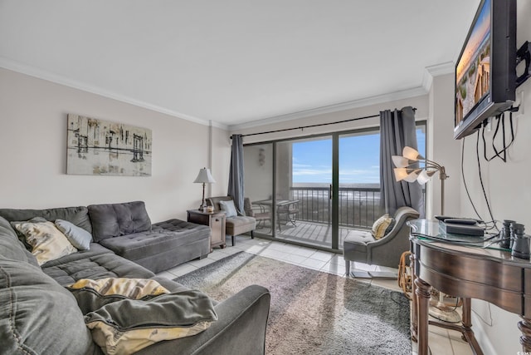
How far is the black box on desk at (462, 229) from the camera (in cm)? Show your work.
Edges: (442, 228), (484, 231)
Real span ≈ 24.2 cm
Span in pixels = √((484 - 442)² + (231 - 228)²) = 42 px
Focal length ≈ 220 px
Distance from the camera = focal length × real span / span in pixels = 220 × 24.2 / 42 = 126.8 cm
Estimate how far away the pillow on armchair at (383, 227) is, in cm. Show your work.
Edges: (388, 214), (374, 237)
Real span ≈ 34.8 cm
Span in pixels = √((388 - 374)² + (237 - 214)²) = 27 px
Distance from the camera = focal length × real span / span in pixels = 220 × 34.8 / 27 = 283.6 cm
